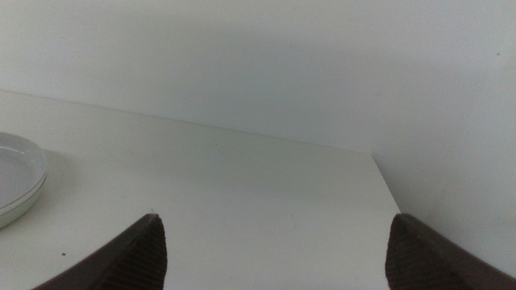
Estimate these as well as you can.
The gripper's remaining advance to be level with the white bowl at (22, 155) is 0.32 metres.
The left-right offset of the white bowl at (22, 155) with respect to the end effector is 0.30 metres to the left.
